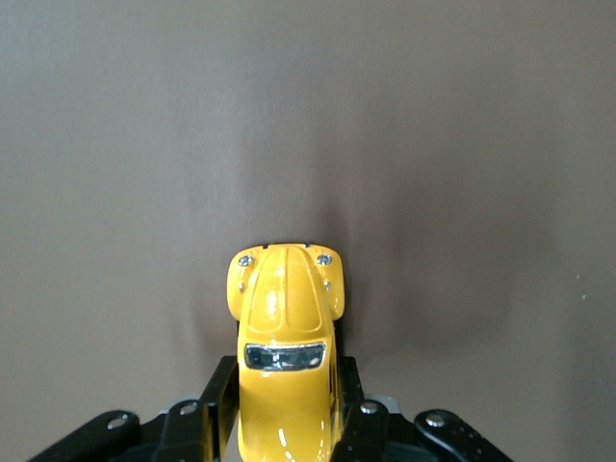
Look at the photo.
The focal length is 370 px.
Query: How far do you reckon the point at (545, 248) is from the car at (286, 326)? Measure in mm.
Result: about 115 mm
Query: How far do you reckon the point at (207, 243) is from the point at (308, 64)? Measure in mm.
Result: about 86 mm
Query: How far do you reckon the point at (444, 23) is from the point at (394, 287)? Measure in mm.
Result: about 110 mm
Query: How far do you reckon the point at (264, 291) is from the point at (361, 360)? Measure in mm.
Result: about 60 mm
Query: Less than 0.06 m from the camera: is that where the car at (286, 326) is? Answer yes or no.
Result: no
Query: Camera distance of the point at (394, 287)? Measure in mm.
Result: about 163 mm
